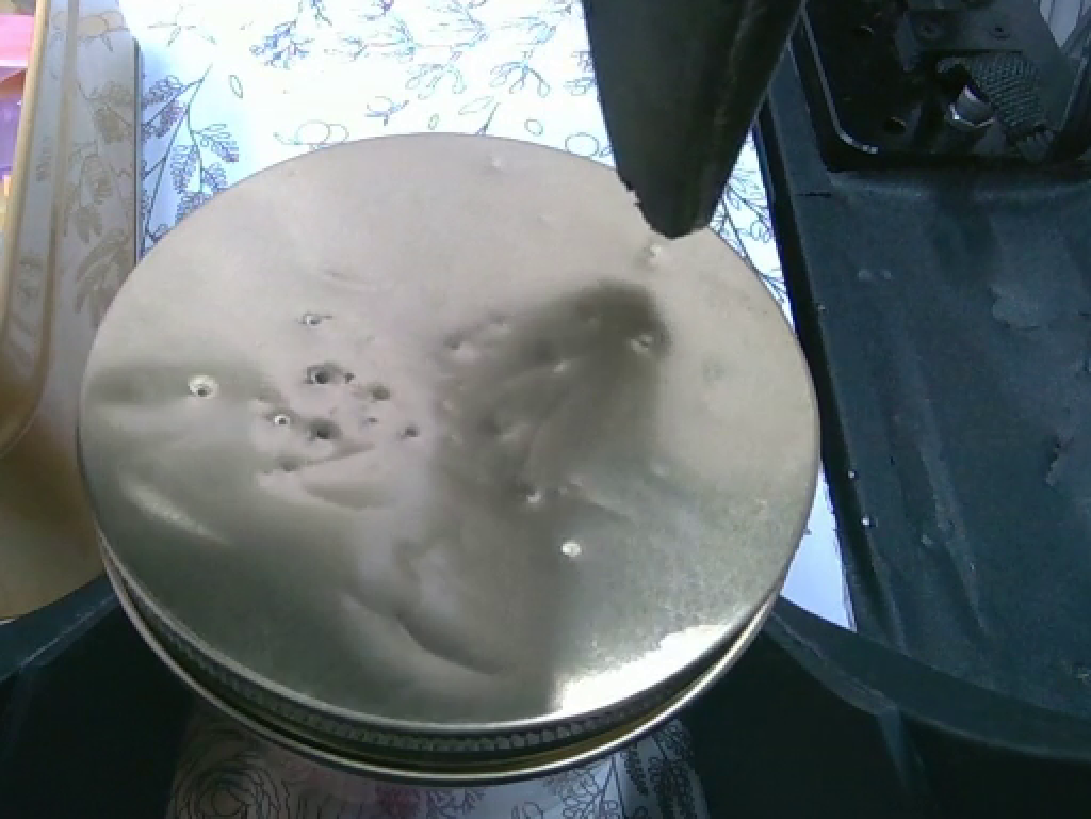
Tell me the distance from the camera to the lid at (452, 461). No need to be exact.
About 9 centimeters
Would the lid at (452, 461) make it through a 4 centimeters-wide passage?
Nope
